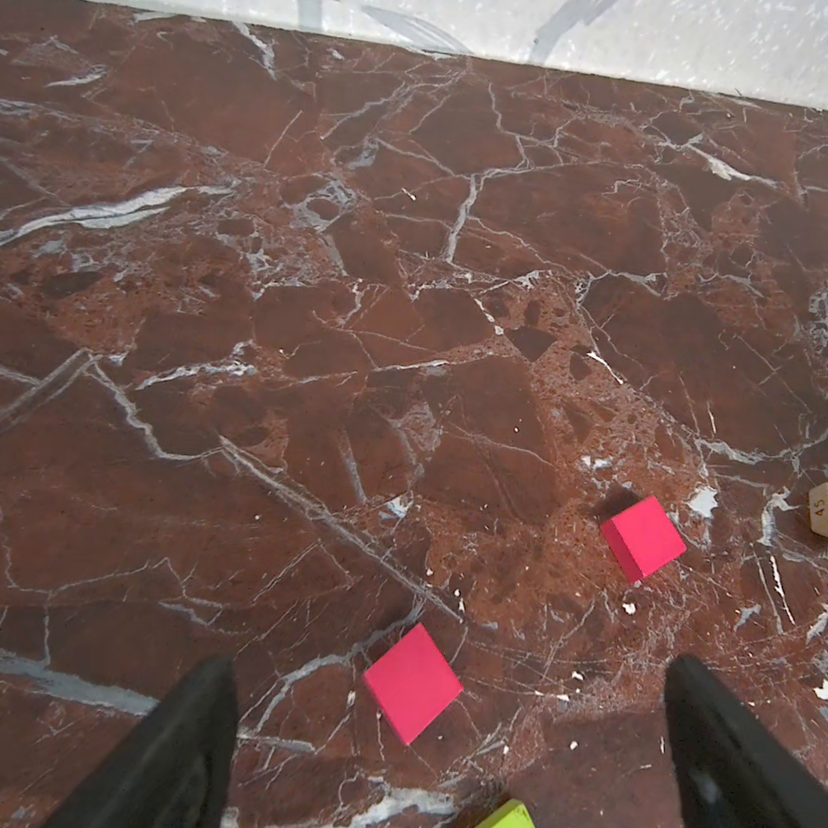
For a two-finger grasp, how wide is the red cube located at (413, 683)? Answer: 30 mm.
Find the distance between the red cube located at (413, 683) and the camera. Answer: 225 mm.
